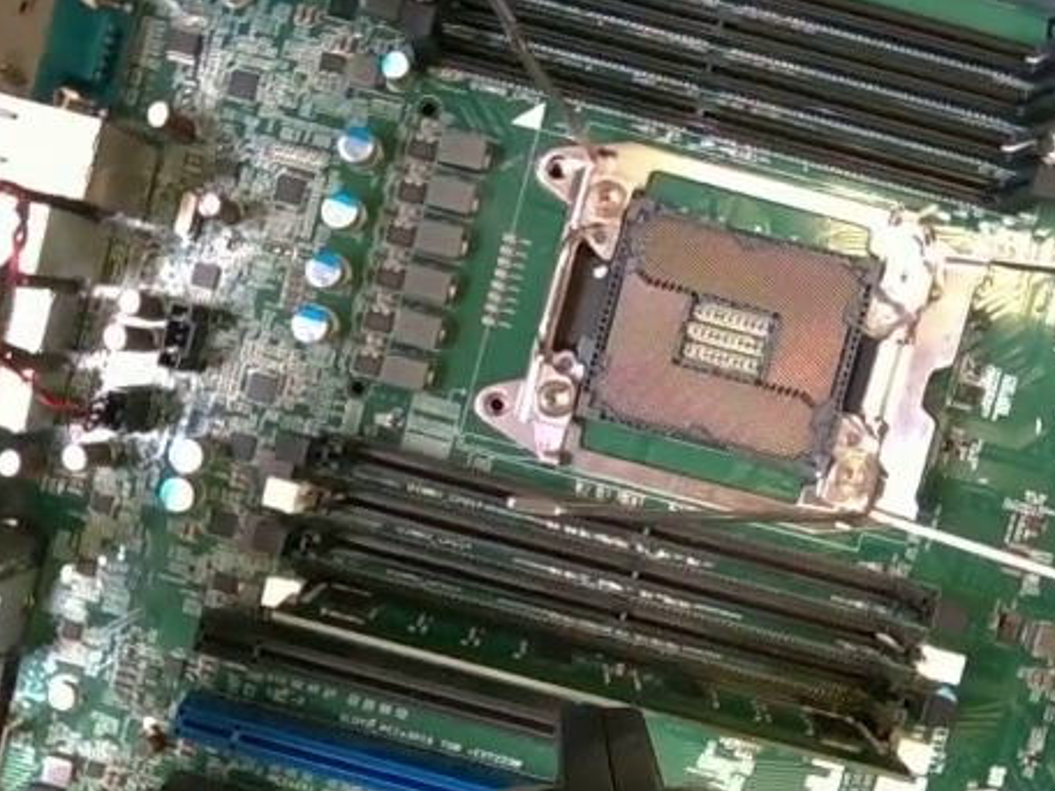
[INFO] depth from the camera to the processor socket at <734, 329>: 211 millimetres.
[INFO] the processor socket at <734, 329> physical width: 58 millimetres.
